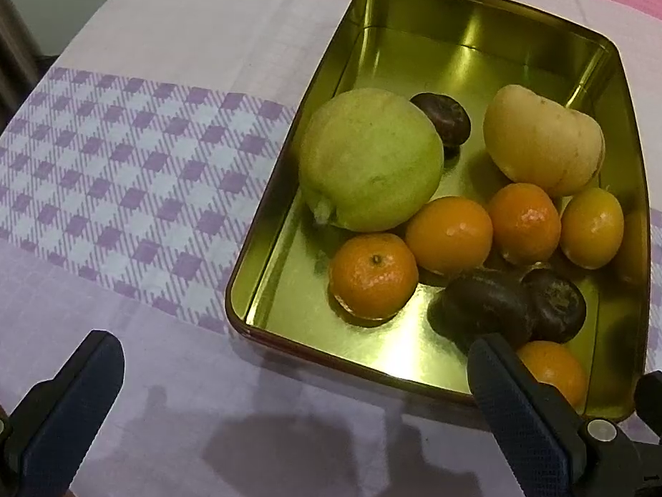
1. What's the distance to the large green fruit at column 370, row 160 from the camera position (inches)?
6.7in.
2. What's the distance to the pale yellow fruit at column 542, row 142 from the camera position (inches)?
7.0in.
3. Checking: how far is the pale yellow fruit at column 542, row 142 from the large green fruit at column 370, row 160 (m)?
0.086m.
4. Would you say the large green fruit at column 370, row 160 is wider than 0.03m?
Yep.
